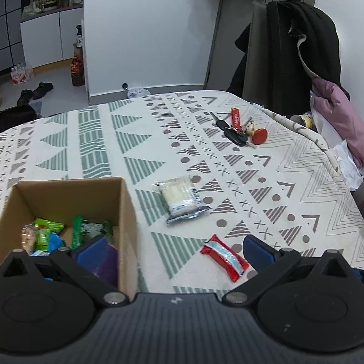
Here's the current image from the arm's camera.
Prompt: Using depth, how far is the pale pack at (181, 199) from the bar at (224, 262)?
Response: 11.2 centimeters

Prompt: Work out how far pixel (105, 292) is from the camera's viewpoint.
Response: 6.0 centimeters

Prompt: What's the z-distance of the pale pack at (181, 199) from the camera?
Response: 31.1 centimeters

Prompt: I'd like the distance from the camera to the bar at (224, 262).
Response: 26.3 centimeters

